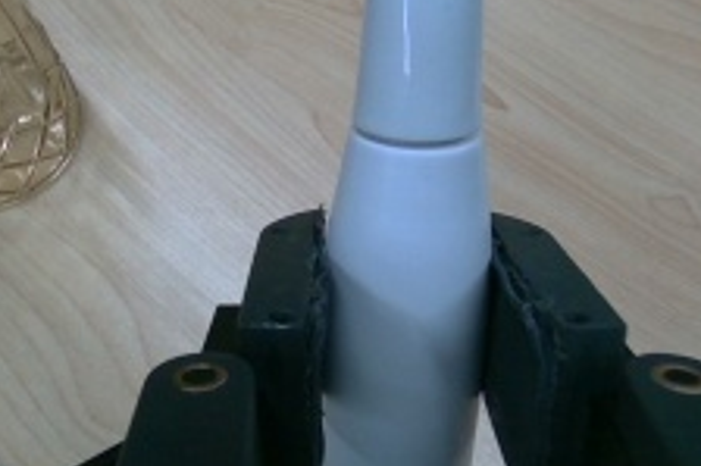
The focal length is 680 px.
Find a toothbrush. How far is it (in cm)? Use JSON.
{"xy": [408, 226], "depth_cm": 8.2}
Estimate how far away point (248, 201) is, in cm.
25.2
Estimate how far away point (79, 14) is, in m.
0.284
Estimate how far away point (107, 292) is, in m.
0.240
